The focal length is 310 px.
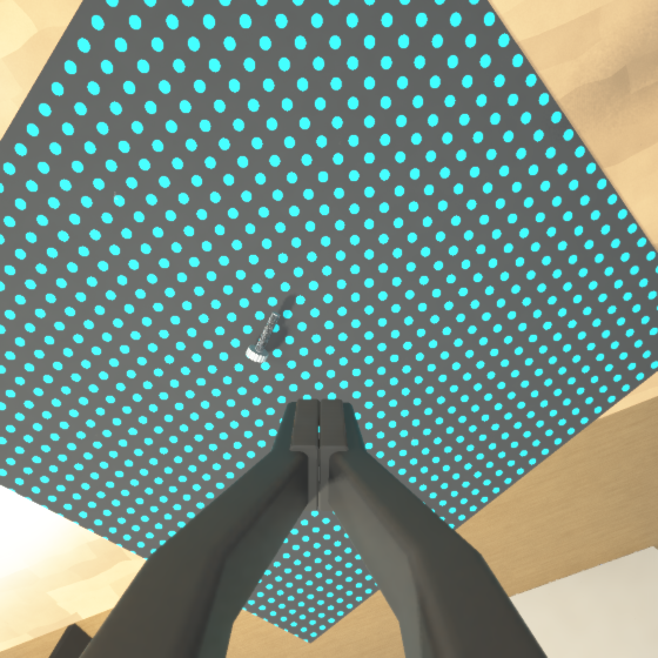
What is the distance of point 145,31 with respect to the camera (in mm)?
162

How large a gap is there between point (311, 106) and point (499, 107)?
0.362 ft

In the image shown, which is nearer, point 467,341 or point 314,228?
point 314,228

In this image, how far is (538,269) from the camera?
0.701ft

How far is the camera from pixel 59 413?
8.84 inches

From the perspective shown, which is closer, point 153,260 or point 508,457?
point 153,260

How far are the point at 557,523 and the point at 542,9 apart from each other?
2050 mm

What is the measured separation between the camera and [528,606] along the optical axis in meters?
1.617

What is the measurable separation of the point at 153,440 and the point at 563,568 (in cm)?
229.2

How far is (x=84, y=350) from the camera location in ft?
0.694

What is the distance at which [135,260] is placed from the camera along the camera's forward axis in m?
0.196

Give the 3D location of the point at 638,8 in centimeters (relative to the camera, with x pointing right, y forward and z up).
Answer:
(17.2, 17.3, 17.8)

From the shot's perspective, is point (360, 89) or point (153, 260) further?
point (153, 260)

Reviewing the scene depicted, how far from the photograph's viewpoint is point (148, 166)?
0.181m

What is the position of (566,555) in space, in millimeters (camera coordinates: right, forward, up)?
(1236, 1613, -1175)

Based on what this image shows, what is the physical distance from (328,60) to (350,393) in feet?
0.677

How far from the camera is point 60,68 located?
164 mm
